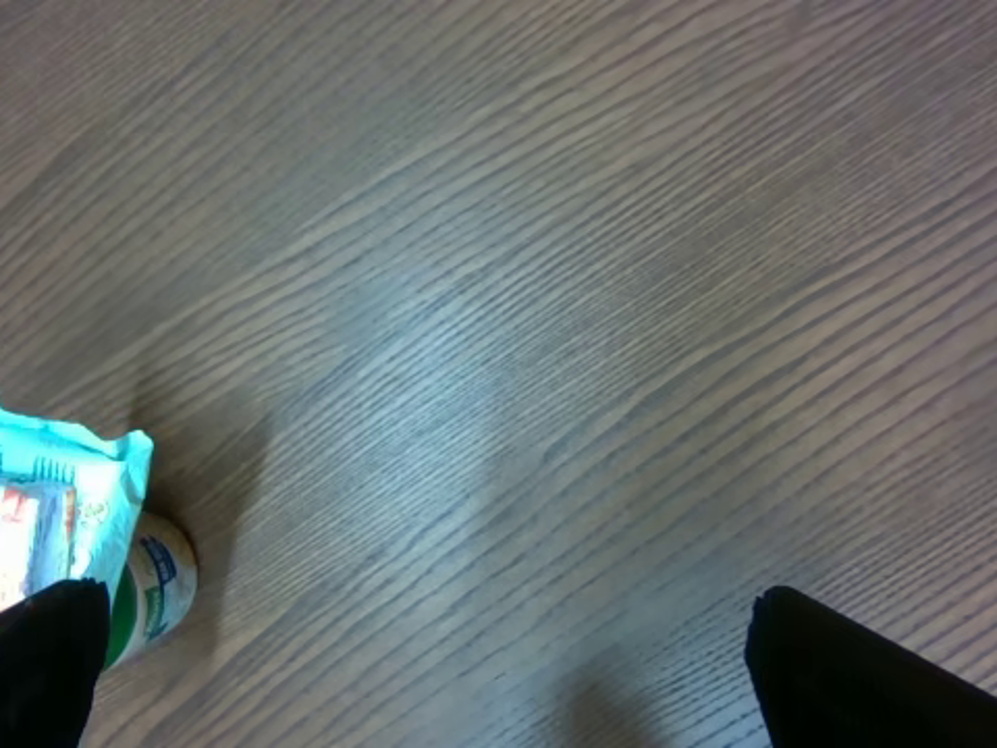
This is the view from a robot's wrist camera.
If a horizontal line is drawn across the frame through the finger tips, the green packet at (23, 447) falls above it.
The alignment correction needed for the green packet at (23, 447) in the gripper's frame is 15.4 cm to the left and 6.0 cm down.
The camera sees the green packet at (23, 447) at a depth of 25.2 cm.
